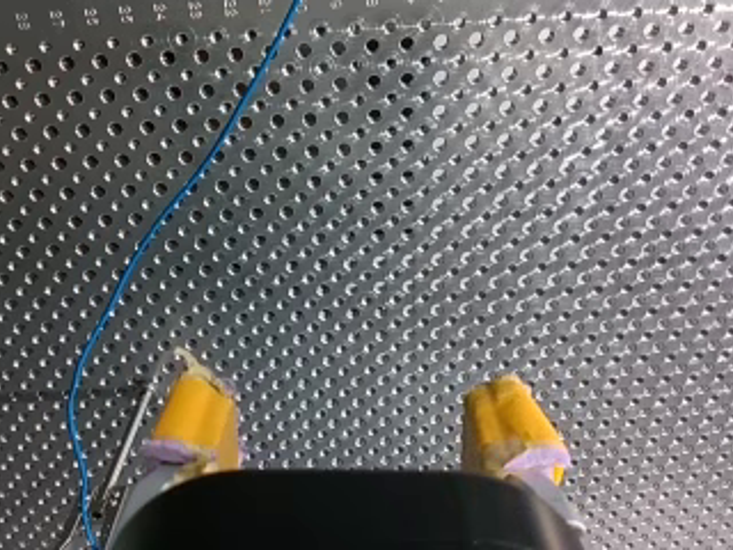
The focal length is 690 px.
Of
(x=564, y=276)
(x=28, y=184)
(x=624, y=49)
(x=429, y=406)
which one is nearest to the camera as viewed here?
(x=624, y=49)

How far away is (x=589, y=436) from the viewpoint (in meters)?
0.551

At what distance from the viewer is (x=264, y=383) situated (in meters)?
0.517

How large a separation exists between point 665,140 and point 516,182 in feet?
0.301

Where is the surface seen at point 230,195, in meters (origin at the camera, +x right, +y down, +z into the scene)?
(-0.088, -0.051, 0.445)

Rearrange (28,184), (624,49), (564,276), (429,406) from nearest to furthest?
1. (624,49)
2. (28,184)
3. (564,276)
4. (429,406)

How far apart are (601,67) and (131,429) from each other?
15.06 inches

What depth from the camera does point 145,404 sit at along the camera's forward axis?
50.0cm

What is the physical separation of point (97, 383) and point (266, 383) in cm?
12.8

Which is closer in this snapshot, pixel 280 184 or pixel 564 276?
pixel 280 184

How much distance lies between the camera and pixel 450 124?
1.404ft

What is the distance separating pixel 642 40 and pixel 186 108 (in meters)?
0.270

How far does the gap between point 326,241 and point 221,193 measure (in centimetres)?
7.6

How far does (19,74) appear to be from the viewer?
0.405m

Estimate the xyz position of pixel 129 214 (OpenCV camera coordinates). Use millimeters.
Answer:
(-155, -40, 448)

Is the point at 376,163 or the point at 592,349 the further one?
the point at 592,349

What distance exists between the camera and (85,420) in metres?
0.529

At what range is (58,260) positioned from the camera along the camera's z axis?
0.463 meters

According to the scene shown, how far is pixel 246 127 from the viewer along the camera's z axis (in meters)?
0.427

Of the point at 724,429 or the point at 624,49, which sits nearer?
the point at 624,49

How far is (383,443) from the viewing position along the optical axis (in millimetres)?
550

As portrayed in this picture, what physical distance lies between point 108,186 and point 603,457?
42.8cm

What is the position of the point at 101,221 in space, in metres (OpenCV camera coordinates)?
(-0.175, -0.036, 0.453)
